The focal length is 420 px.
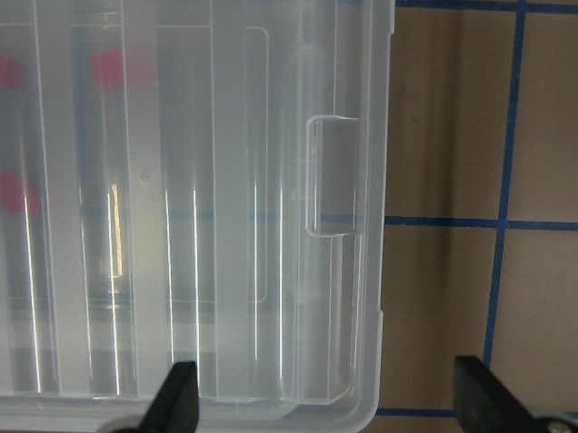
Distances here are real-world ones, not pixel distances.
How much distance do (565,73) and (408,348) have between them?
0.360 metres

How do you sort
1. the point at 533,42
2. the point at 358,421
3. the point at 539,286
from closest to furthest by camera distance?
the point at 358,421, the point at 533,42, the point at 539,286

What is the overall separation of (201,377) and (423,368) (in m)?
0.266

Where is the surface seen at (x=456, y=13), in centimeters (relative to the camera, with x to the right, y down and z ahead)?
(18.2, -22.1, 45.6)

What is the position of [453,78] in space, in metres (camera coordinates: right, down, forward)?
(0.182, -0.153, 0.466)

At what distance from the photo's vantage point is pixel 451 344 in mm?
508

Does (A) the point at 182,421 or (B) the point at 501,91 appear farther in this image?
(B) the point at 501,91

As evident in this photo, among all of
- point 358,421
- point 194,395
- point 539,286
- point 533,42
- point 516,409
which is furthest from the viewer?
point 539,286

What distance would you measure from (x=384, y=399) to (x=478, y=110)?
0.360m

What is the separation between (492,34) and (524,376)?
1.326 feet

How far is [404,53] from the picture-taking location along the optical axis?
0.462 metres

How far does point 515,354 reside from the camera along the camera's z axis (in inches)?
20.07

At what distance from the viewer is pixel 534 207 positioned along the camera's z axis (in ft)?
1.593

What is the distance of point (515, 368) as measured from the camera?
1.681 feet

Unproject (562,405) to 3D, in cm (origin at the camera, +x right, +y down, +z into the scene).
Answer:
(33.9, 23.5, 51.9)

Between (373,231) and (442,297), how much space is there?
268 mm

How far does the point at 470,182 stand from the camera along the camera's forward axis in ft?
1.580

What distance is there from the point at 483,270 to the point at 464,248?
0.117ft

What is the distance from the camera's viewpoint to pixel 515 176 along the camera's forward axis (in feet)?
1.577

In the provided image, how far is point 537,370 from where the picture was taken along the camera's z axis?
20.19 inches

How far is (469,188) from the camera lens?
0.482m

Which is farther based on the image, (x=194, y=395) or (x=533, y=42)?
(x=533, y=42)

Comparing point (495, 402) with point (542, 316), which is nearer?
point (495, 402)
